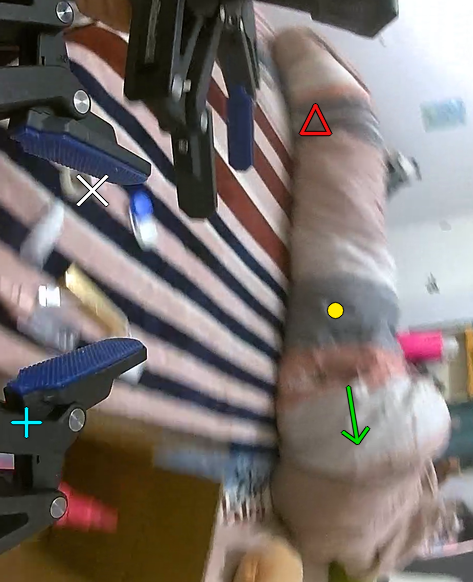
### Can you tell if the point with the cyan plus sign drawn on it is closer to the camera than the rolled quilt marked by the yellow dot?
Yes.

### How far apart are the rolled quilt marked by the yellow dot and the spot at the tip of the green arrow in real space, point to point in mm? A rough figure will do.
Approximately 271mm.

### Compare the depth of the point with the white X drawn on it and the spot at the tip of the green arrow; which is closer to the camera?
The point with the white X drawn on it.

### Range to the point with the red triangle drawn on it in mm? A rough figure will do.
Approximately 812mm.

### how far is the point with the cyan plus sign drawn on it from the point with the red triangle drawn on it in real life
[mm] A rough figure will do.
Approximately 956mm.

